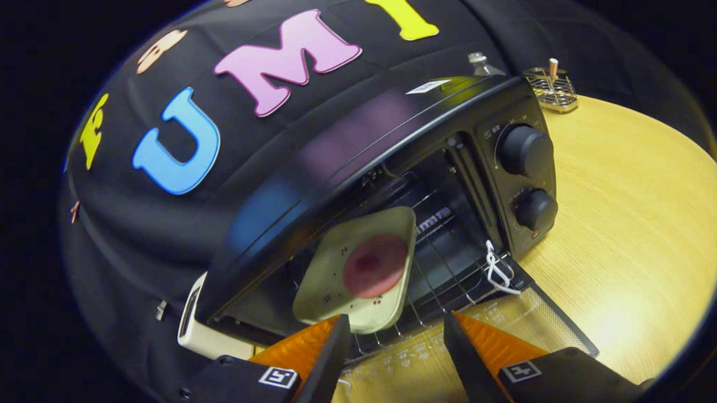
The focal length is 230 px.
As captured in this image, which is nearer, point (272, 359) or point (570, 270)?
point (272, 359)

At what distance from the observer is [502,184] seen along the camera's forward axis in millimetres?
131

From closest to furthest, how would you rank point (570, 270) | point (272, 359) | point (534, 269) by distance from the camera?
point (272, 359) < point (570, 270) < point (534, 269)

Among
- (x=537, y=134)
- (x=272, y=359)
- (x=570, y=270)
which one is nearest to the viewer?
(x=272, y=359)

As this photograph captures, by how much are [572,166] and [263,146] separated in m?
0.718

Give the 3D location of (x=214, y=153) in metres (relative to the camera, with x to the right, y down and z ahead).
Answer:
(-0.444, -0.180, 0.588)

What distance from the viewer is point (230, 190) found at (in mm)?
643

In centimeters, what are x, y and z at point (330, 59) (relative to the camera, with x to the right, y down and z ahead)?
(-10.1, -48.4, 55.0)

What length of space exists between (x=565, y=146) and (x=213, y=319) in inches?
20.93

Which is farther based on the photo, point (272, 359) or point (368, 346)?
point (368, 346)

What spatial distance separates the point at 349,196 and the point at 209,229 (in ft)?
2.474

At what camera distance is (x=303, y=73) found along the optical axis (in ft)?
1.826

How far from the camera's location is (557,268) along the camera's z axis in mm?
159

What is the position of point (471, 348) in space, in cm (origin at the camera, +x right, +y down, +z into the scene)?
(5.0, 7.8, 7.6)

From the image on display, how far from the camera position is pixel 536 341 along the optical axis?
0.394 feet

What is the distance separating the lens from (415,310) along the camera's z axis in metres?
0.198

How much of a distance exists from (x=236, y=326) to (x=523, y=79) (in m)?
0.310

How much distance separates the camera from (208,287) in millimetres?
161

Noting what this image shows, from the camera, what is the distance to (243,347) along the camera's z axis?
1.083 feet

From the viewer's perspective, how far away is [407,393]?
0.491ft

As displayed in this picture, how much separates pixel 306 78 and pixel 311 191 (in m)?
0.605

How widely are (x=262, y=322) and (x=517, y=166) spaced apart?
10.40 inches

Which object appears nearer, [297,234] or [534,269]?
[297,234]
